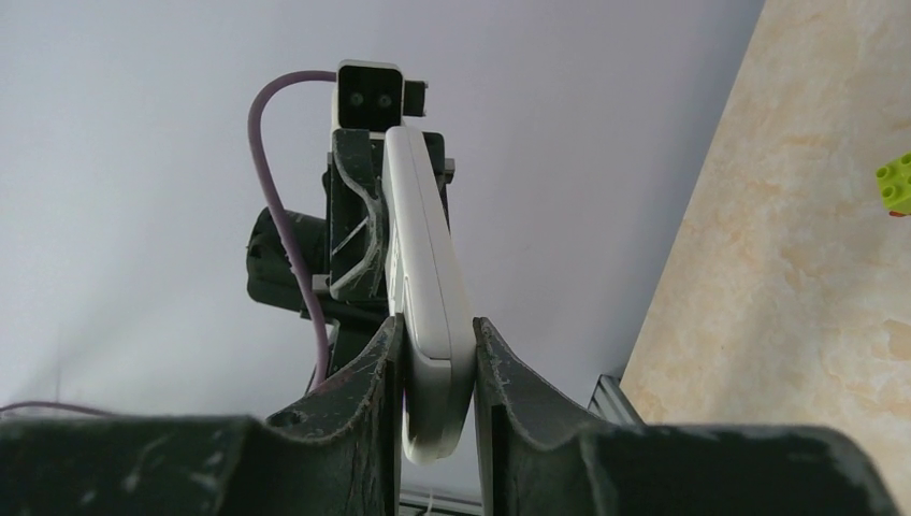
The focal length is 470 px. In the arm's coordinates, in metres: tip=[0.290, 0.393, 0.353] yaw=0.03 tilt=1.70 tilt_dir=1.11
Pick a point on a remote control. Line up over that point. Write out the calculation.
Remote control: pixel (424, 247)
Going straight down, the gripper lands: right of the picture
Error right in the picture ≈ 0.024 m, after correcting for the viewing angle (in raw pixels, the point is left of the landing spot)
Error up in the picture ≈ -0.001 m
Picture right, in the arm's axes = (cos(yaw), sin(yaw)) = (cos(0.03), sin(0.03)) = (1.000, 0.030)
Picture up, in the arm's axes = (-sin(yaw), cos(yaw)) = (-0.030, 1.000)
Move = error right * picture right + error up * picture up = 0.024 * (1.000, 0.030) + (-0.001) * (-0.030, 1.000) = (0.024, 0.000) m
Goal = tip + move = (0.290, 0.393) + (0.024, 0.000) = (0.314, 0.393) m
Distance to move = sqrt(0.024^2 + 0.000^2) = 0.024 m
Lined up before the move (within 0.02 m)? 0.024 >= 0.02, so no
